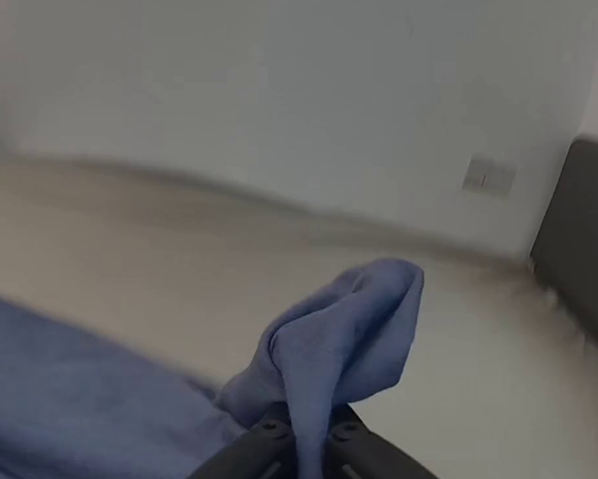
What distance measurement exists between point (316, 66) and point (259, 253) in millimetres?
604

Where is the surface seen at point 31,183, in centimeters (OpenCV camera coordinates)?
(-80.9, -17.4, 93.4)

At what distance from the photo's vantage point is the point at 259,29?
1.008 metres

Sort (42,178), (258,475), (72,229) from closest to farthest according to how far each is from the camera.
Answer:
(258,475) → (72,229) → (42,178)

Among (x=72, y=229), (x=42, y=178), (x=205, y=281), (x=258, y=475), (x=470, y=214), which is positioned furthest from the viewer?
(x=470, y=214)

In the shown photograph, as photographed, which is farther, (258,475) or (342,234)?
(342,234)

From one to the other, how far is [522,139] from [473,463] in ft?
3.428

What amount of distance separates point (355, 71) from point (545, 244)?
0.849 metres

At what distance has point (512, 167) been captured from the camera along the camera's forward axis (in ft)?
3.619

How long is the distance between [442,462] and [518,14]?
4.051ft

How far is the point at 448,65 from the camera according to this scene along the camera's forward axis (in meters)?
1.003

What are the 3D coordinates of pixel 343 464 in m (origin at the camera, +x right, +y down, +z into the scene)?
(0.010, 0.052, 0.076)

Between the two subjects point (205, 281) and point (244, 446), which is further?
point (205, 281)

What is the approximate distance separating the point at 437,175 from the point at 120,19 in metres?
1.166

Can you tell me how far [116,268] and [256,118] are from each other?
0.665 m

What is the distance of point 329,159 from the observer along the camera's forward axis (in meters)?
1.151

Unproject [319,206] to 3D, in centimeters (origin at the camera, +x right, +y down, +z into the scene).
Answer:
(6.6, -10.8, 121.5)

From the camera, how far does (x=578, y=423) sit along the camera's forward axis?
48.2 cm

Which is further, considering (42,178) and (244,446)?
(42,178)

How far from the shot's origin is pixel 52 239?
69.5cm

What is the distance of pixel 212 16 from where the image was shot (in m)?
0.998

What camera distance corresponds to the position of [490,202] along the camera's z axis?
115.8 cm

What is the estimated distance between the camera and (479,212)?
3.856 feet
